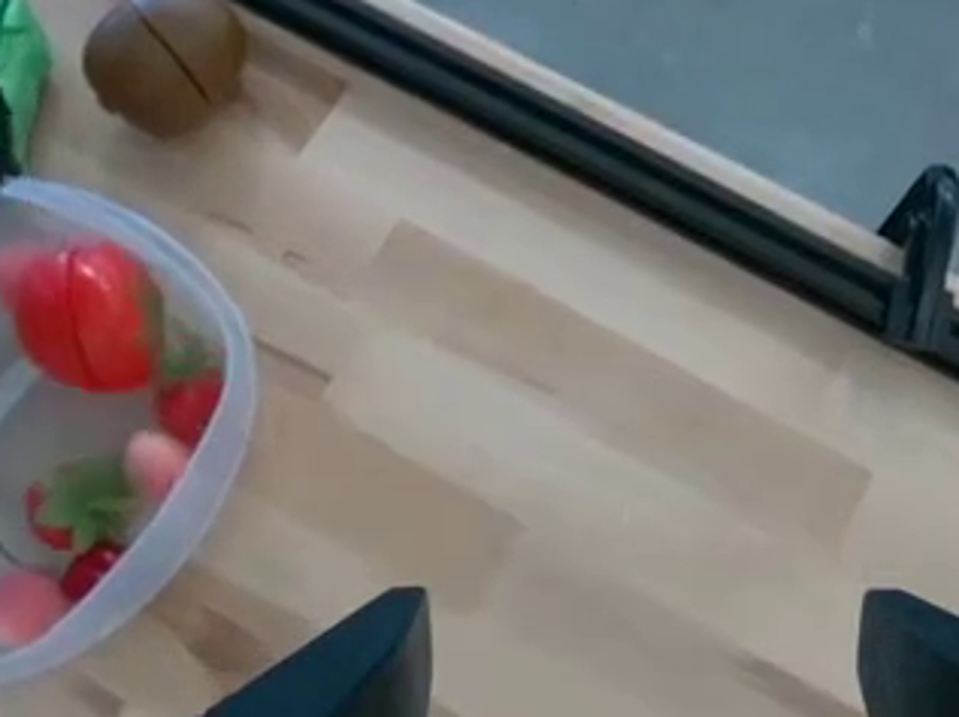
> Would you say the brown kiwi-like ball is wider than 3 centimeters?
Yes
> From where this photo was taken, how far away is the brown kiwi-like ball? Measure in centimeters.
~38.4 centimeters
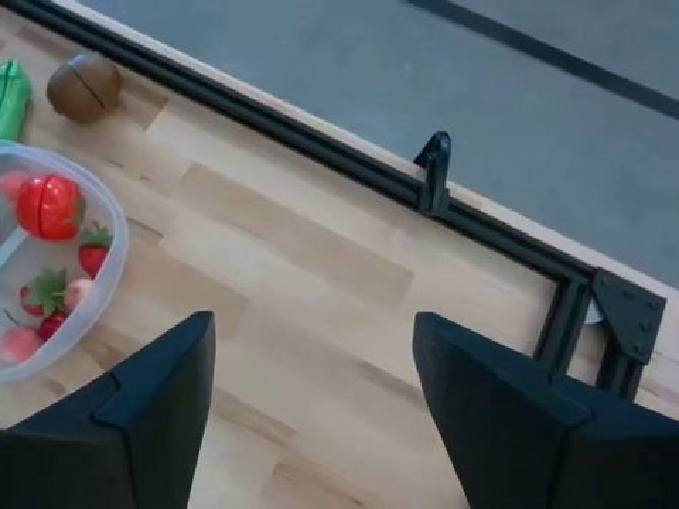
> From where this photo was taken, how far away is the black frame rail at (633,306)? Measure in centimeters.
~36.9 centimeters
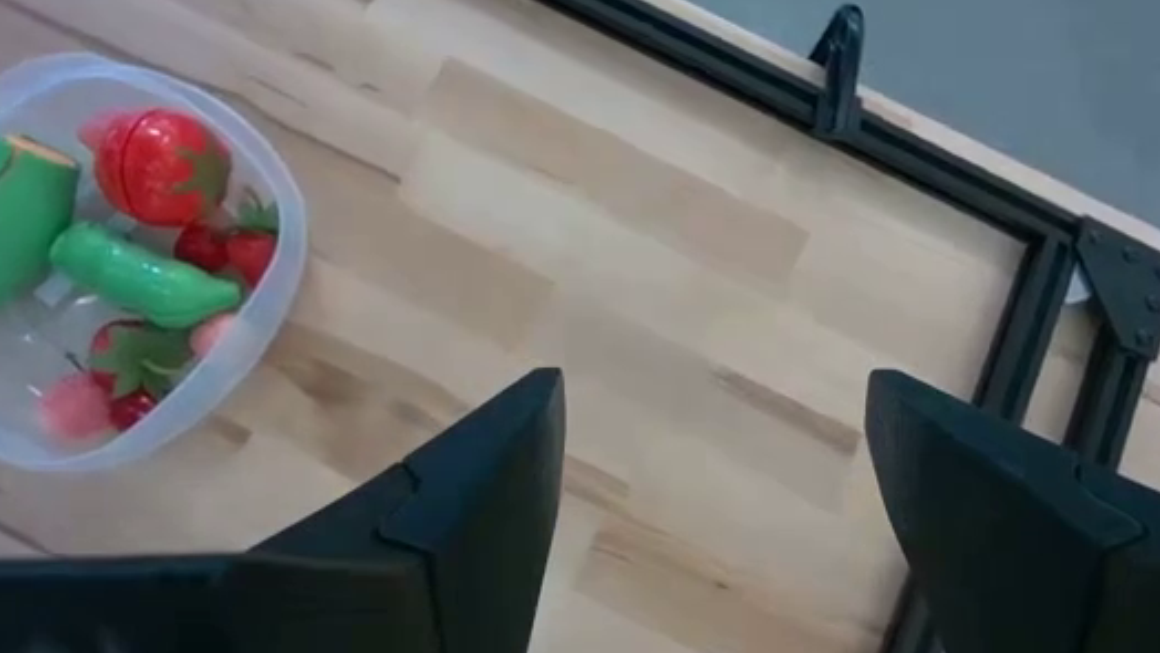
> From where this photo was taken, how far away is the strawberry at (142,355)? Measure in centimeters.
~32.7 centimeters
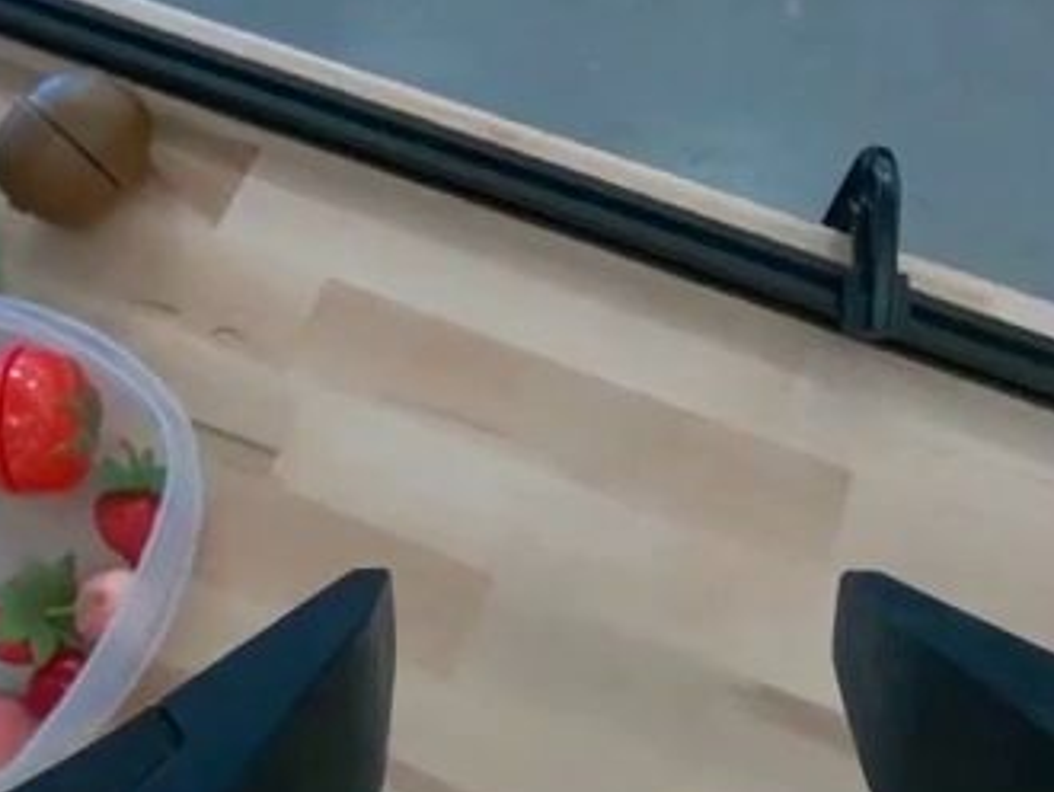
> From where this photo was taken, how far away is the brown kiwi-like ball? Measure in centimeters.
~39.9 centimeters
